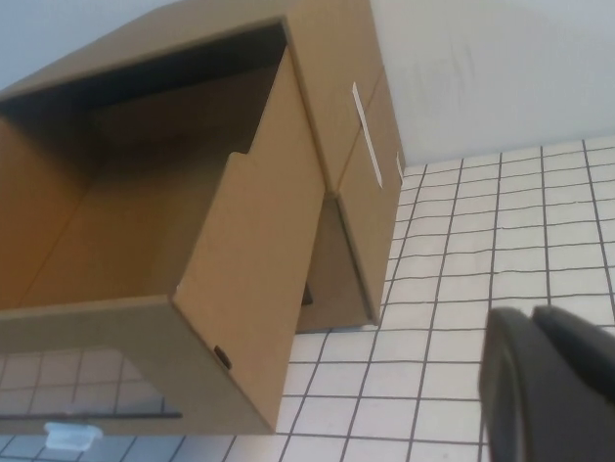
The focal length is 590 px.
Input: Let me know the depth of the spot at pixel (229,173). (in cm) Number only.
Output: 30.3
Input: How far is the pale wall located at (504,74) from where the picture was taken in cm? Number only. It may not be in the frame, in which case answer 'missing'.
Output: 69.2
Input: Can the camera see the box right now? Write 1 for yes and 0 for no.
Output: 1
